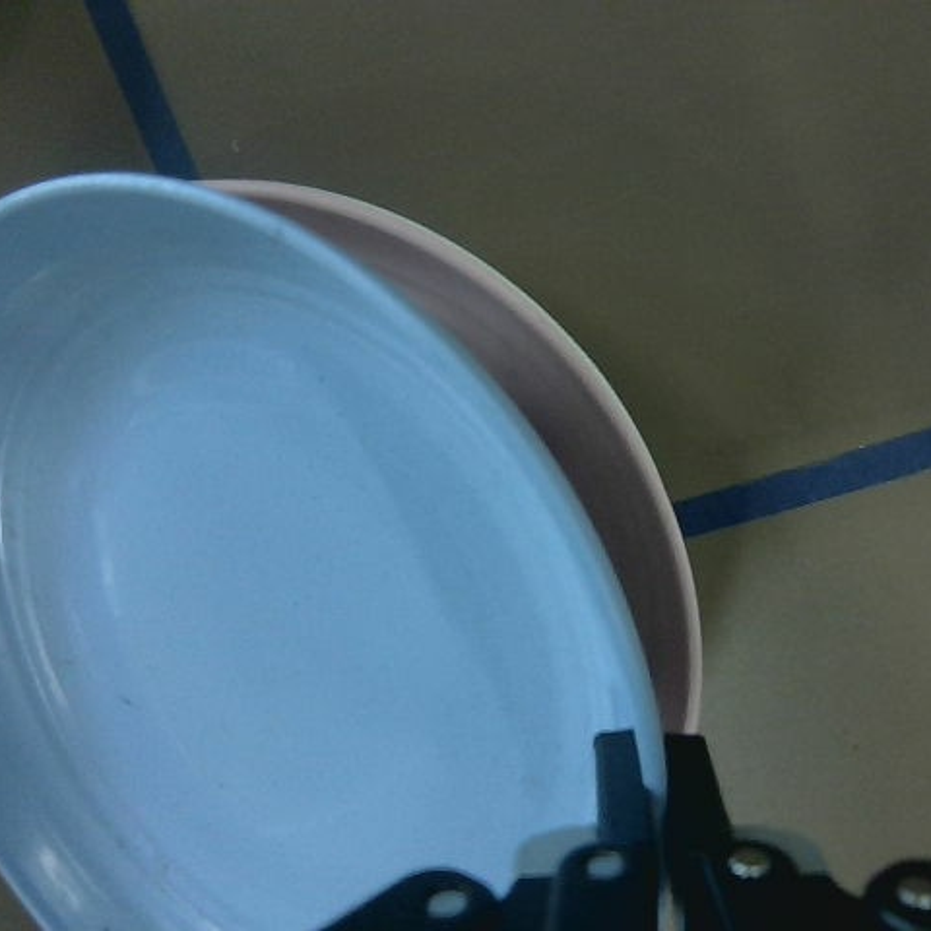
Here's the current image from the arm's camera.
- the blue plate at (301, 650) axial distance ahead of gripper (mm): 59
- end effector centering move for the blue plate (mm): left: 81 and up: 8
